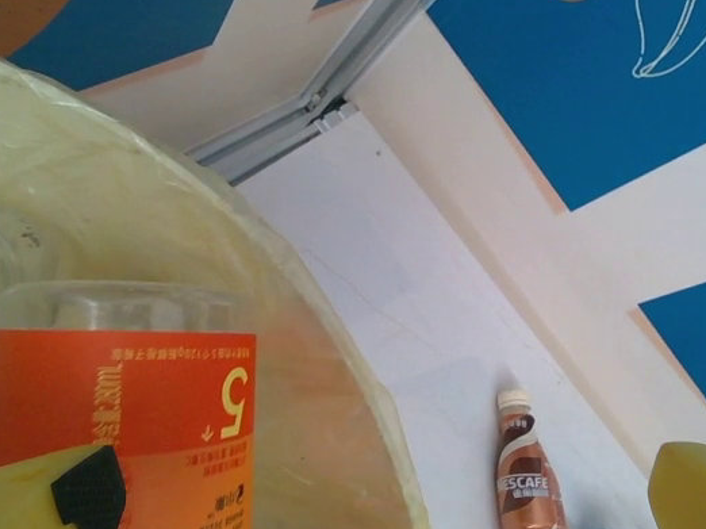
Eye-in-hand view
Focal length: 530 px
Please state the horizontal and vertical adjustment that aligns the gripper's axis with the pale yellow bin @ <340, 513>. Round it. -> left 1 cm, then down 5 cm
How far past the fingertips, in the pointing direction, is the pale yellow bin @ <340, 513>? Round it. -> 3 cm
